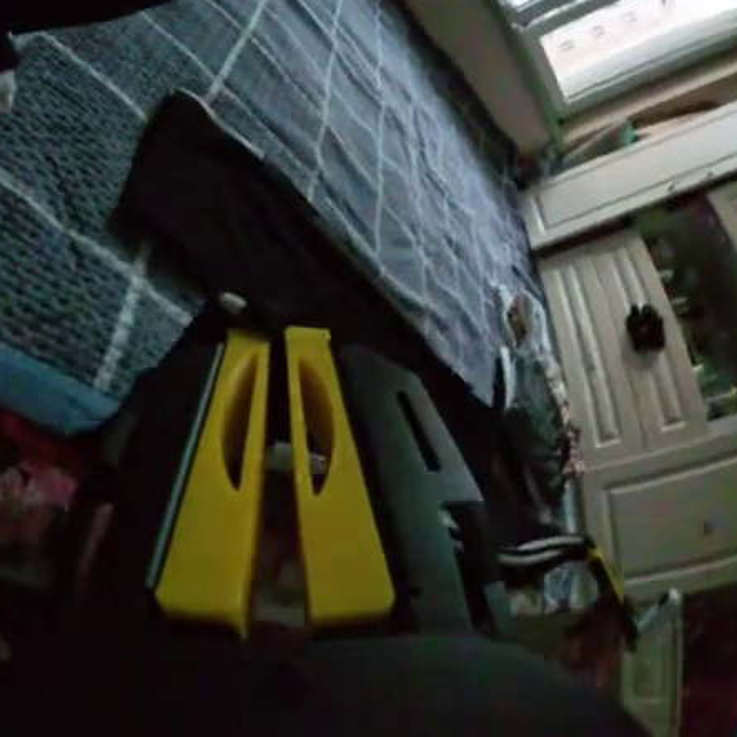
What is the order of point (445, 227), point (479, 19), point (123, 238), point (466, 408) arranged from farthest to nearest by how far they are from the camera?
1. point (479, 19)
2. point (445, 227)
3. point (466, 408)
4. point (123, 238)

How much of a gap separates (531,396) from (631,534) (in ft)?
3.23

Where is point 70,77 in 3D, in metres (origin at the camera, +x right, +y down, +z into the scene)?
(-0.308, -0.311, 0.371)

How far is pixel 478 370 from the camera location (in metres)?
1.39

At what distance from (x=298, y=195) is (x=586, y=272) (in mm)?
2231

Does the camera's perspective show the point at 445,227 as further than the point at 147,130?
Yes

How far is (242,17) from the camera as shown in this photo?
2.351 feet

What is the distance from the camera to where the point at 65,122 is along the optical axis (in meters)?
0.36

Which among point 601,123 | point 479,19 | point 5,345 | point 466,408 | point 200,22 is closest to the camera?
point 5,345

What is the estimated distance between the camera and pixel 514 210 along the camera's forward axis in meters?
2.69

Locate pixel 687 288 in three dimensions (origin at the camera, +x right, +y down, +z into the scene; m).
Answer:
(1.907, -0.420, 2.448)

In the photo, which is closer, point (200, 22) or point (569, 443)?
point (200, 22)

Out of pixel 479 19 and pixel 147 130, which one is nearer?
pixel 147 130

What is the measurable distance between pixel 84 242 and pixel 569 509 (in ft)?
6.70

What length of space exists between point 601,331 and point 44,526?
8.094ft

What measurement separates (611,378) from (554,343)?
353 mm

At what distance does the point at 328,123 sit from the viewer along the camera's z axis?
896 millimetres

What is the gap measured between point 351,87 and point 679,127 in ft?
8.33

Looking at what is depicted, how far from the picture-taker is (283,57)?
810 millimetres

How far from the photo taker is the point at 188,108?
0.51 m

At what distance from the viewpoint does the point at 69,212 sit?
13.95 inches

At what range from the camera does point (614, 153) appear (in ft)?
8.54

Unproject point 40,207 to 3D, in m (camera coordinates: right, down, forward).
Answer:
(-0.282, -0.139, 0.327)
